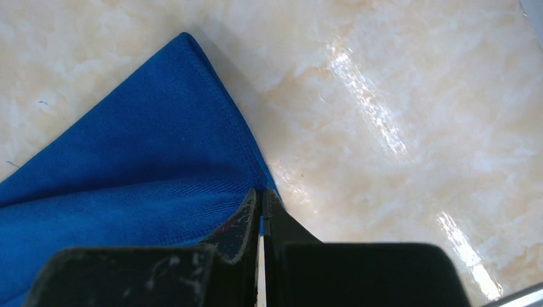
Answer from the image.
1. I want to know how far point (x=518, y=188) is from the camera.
20.7 cm
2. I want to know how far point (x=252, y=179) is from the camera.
20.4 cm
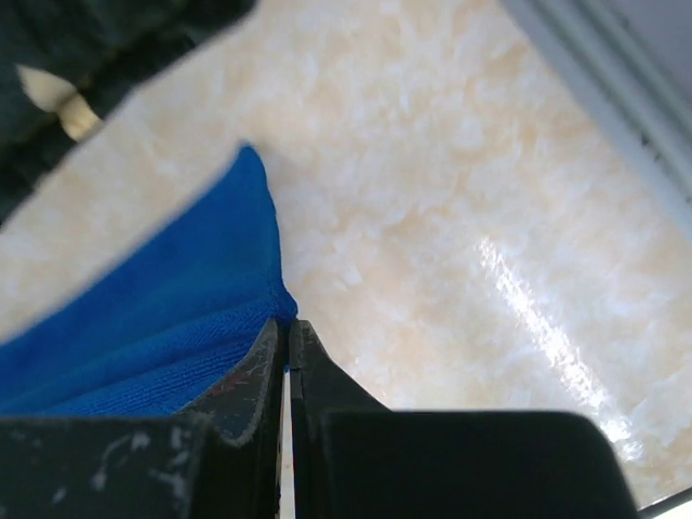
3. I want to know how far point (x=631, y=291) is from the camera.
34.3 cm
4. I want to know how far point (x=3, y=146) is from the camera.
36.3 cm
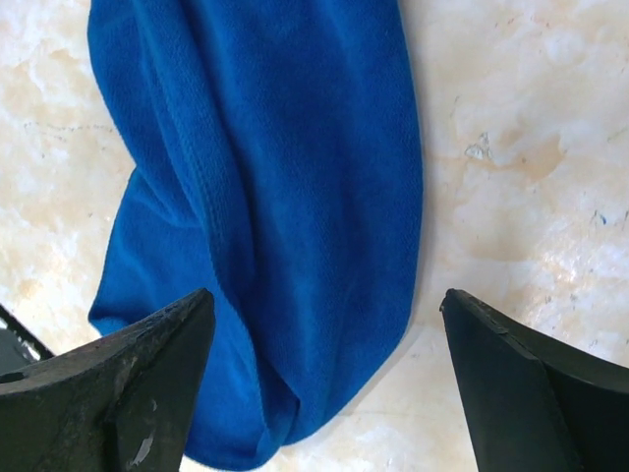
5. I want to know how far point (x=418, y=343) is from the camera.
20.7 cm
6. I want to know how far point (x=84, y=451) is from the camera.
7.4 cm
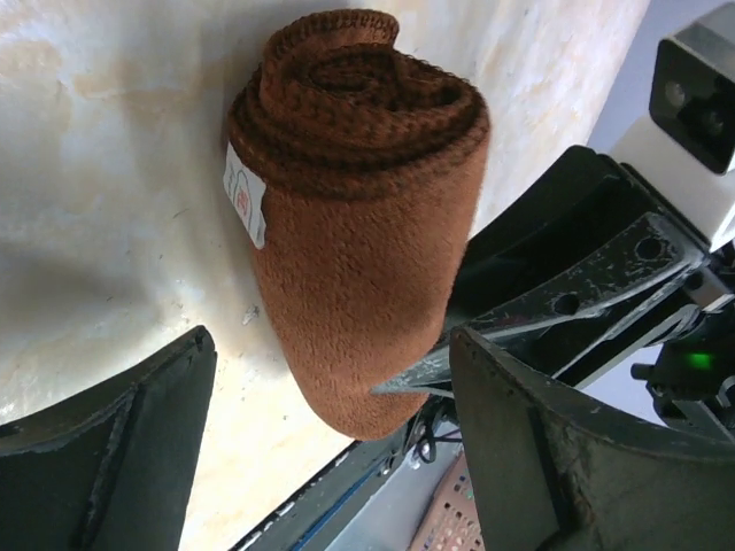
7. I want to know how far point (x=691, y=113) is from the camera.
17.8 cm
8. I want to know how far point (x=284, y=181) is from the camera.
11.4 cm
